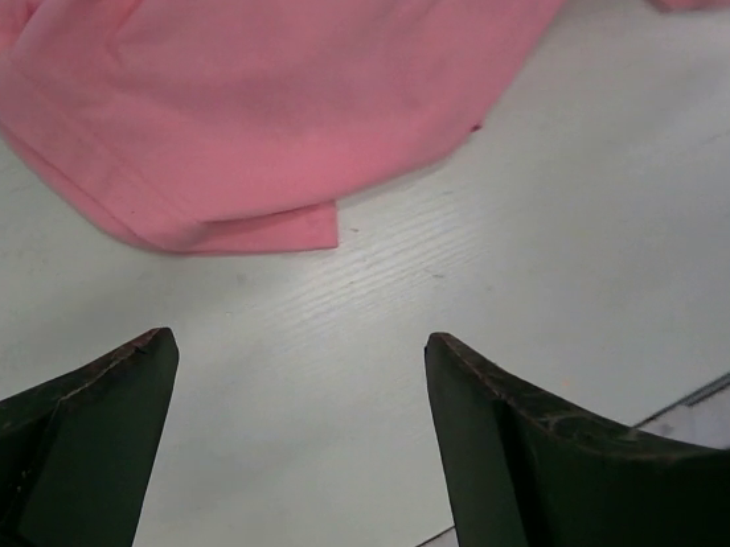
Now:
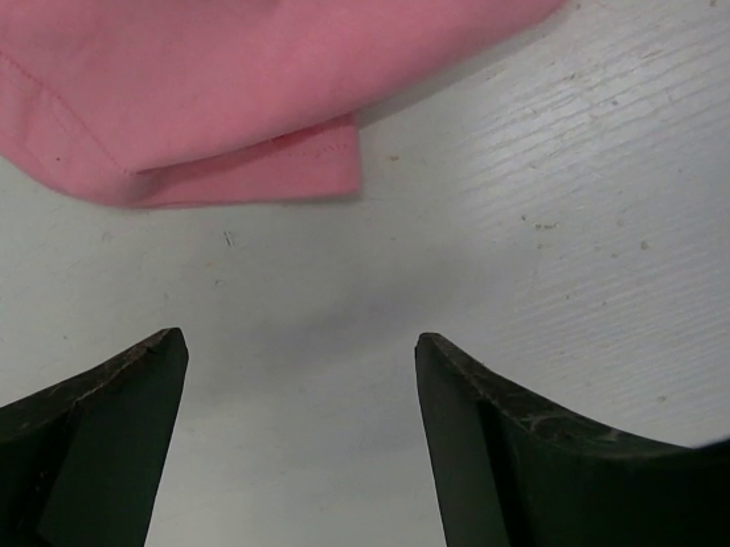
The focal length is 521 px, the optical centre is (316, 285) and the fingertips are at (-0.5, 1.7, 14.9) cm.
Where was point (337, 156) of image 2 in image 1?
[324, 225]
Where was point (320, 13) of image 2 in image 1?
[324, 142]
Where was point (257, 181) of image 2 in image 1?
[272, 237]
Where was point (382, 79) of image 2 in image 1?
[357, 180]
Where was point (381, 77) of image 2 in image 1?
[357, 180]
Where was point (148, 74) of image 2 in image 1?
[210, 163]
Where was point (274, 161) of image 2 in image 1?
[284, 226]
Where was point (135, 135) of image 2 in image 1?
[201, 199]
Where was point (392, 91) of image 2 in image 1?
[360, 189]
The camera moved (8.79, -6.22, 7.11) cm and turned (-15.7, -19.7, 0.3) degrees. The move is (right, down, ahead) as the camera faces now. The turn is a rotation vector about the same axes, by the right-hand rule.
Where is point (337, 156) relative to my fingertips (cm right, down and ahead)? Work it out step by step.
Match in image 1: (324, 225)
Lens distortion: small
Corrected for the turn = (324, 225) rotated by (15.7, 19.7, -0.3) degrees = (520, 59)
Disparity in x = 520 − 337 = 183 px
Pixels from centre = 520 − 316 = 204 px
Depth = (focal length × move right − pixels from centre × move ahead) / disparity = (521 × 8.79 − 204 × 7.11) / 183 = (4579.59 − 1450.44) / 183 = 3129.15 / 183 = 17.1 cm
Right of the camera = (x − centre x) × depth / focal length = (337 − 316) × 17.1 / 521 = 0.7 cm
Down from the camera = (y − centre y) × depth / focal length = (156 − 285) × 17.1 / 521 = -4.2 cm
Offset = (right, down, depth) − fingertips = (0.7, -4.2, 17.1) − (-0.5, 1.7, 14.9) = (1.2, -5.9, 2.2) cm
Is that point where the fingertips would close? no
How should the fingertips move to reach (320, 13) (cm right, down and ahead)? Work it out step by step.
Match in image 1: (324, 142)
Lens distortion: small
Corrected for the turn = (324, 142) rotated by (15.7, 19.7, -0.3) degrees = (525, -49)
Disparity in x = 525 − 320 = 205 px
Pixels from centre = 525 − 316 = 209 px
Depth = (focal length × move right − pixels from centre × move ahead) / disparity = (521 × 8.79 − 209 × 7.11) / 205 = (4579.59 − 1485.99) / 205 = 3093.6 / 205 = 15.1 cm
Right of the camera = (x − centre x) × depth / focal length = (320 − 316) × 15.1 / 521 = 0.1 cm
Down from the camera = (y − centre y) × depth / focal length = (13 − 285) × 15.1 / 521 = -7.9 cm
Offset = (right, down, depth) − fingertips = (0.1, -7.9, 15.1) − (-0.5, 1.7, 14.9) = (0.6, -9.6, 0.2) cm
Is that point where the fingertips would close? no
